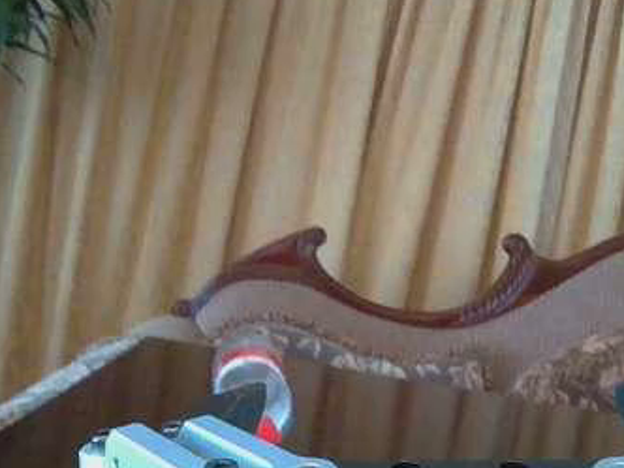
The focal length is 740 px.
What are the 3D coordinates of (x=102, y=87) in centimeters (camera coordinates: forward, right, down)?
(258.2, -69.5, -49.3)

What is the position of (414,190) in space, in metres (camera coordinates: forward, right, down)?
(2.533, 0.356, -0.149)

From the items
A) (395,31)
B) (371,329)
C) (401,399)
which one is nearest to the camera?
(401,399)

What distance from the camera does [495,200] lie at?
2.52m

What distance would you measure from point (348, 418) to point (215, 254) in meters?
1.91

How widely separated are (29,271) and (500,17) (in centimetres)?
182.2

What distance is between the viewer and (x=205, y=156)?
2583mm

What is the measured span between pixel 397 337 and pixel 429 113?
3.021ft

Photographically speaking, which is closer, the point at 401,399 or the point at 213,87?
the point at 401,399

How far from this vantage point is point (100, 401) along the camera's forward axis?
25.52 inches

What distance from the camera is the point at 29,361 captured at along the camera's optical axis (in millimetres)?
2642

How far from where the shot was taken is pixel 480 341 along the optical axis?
77.18 inches

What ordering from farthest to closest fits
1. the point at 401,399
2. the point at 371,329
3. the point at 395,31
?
the point at 395,31
the point at 371,329
the point at 401,399

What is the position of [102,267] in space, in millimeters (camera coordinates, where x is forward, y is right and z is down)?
(2622, -703, 115)

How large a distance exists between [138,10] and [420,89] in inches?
38.78

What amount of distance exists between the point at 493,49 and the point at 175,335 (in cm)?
145.1

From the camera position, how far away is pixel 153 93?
8.455 ft

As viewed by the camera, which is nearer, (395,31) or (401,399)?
(401,399)

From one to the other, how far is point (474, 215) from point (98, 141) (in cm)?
129.5

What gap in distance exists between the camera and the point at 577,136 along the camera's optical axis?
2.52 meters

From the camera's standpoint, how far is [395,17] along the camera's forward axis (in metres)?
2.52

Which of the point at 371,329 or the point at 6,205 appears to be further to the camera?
the point at 6,205

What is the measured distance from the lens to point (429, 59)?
99.63 inches
